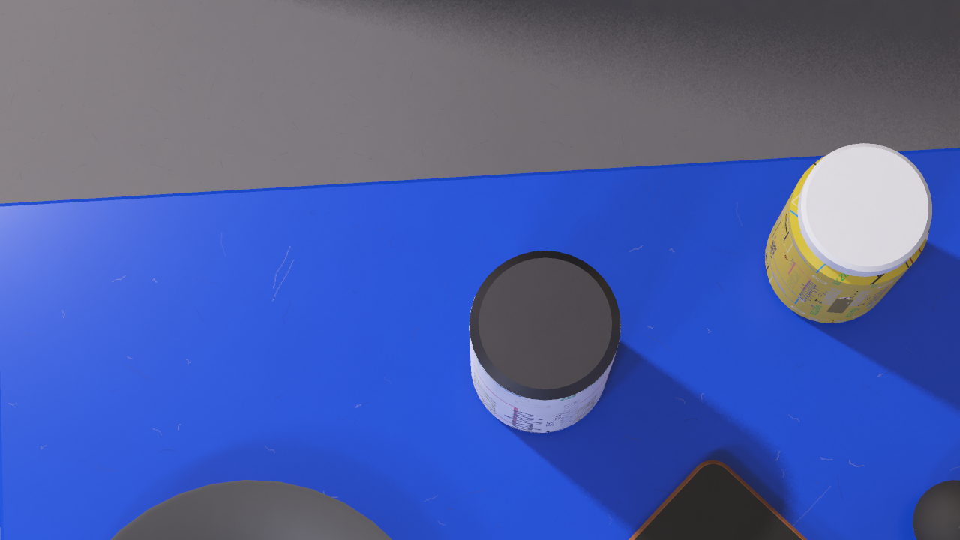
How far does the camera sit from the can at x=542, y=340?
=> 1.049 m.
When you look at this picture and think about how far things are from the camera, which would you say is nearer, the spot at x=557, y=388 or the spot at x=600, y=157?
=> The spot at x=557, y=388.
Tell me the distance between the spot at x=600, y=157 and the spot at x=347, y=514.
=> 0.755 m.
how far is the jar at x=848, y=232 from the can at x=542, y=340 in real life
=> 0.142 m.
Depth estimate for the jar at x=848, y=232, please.
=> 1.055 m.
How far does the spot at x=362, y=286 lie from the point of view of this shot?
=> 1.178 m.
How far is the spot at x=307, y=24 from where the picture was taken?
=> 1.867 m.
Which one's nearer, the spot at x=565, y=165 or the spot at x=347, y=514?
=> The spot at x=347, y=514.
